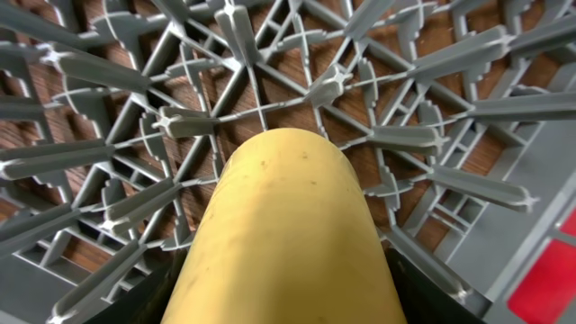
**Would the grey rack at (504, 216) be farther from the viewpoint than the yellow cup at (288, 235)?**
yes

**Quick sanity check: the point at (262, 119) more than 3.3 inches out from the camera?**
yes

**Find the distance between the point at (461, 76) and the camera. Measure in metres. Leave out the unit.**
0.207

